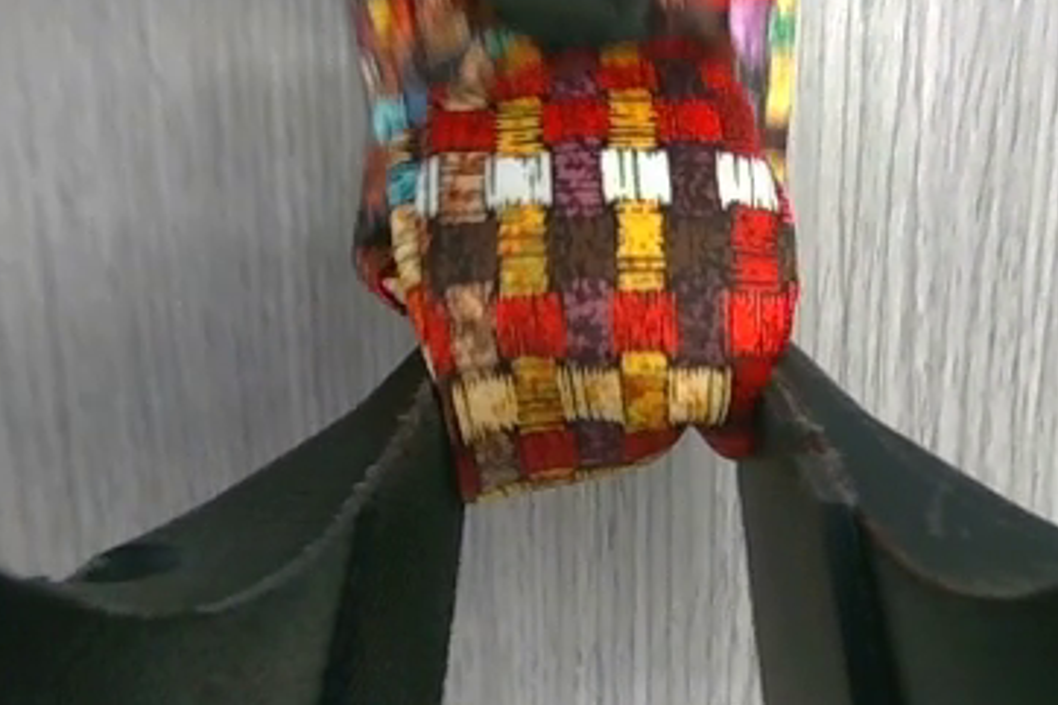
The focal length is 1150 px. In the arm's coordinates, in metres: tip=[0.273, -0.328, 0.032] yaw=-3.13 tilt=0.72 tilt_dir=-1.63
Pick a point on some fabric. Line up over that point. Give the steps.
Fabric: pixel (574, 226)
Going straight down, the gripper lands at: (614, 345)
Offset right in the picture ≈ -0.006 m
Offset up in the picture ≈ 0.020 m
Picture right, in the arm's axes = (cos(yaw), sin(yaw)) = (cos(-3.13), sin(-3.13)) = (-1.000, -0.012)
Picture up, in the arm's axes = (-sin(yaw), cos(yaw)) = (0.012, -1.000)
Move = offset right × picture right + offset up × picture up = -0.006 × (-1.000, -0.012) + 0.020 × (0.012, -1.000) = (0.006, -0.020) m
Target = tip + move = (0.273, -0.328) + (0.006, -0.020) = (0.279, -0.348) m
Distance to move = √(0.006² + (-0.020)²) = 0.021 m
Lined up to begin with (within 0.02 m)? 0.021 ≥ 0.02, so no
